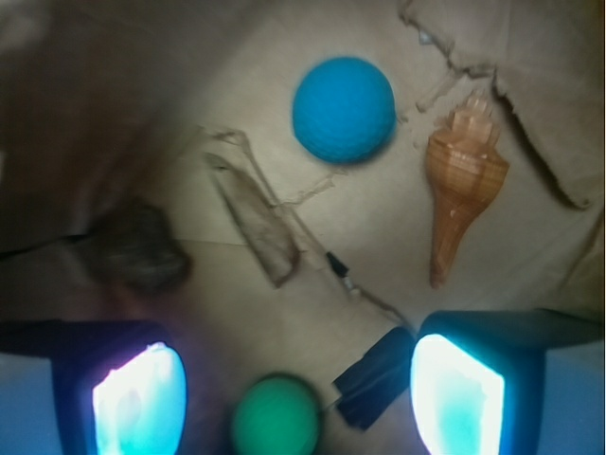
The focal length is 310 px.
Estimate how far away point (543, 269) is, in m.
0.13
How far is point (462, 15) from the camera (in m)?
0.12
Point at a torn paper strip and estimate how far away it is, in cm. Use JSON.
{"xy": [252, 217], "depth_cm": 13.0}
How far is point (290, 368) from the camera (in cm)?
16.0
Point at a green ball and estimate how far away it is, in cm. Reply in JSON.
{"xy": [276, 418], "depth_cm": 13.1}
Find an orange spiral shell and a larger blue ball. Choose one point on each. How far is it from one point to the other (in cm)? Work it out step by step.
Orange spiral shell: pixel (460, 179), depth ≈ 11.7 cm
Larger blue ball: pixel (344, 110), depth ≈ 11.2 cm
Difference in the image plane ≈ 5.2 cm
Depth difference = 11.7 - 11.2 = 0.5 cm
Straight-line distance = √(difference in the image plane² + depth difference²) = √(5.2² + 0.5²) = 5.2 cm
